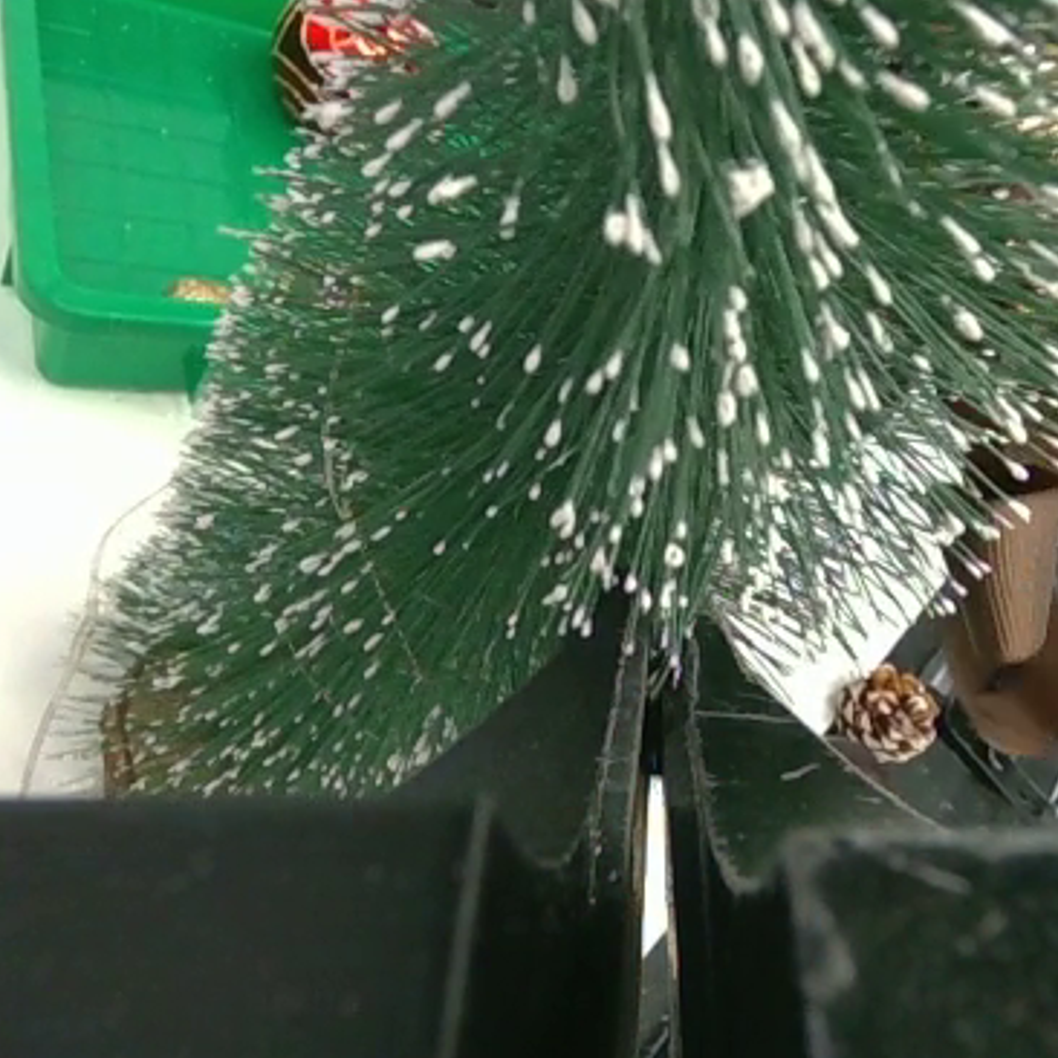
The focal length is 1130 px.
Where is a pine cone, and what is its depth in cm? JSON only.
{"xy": [891, 712], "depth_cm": 52.0}
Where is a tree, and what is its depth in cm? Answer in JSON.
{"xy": [735, 221], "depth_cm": 10.4}
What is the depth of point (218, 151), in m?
0.50
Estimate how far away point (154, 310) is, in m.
0.36
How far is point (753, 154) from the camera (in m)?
0.10
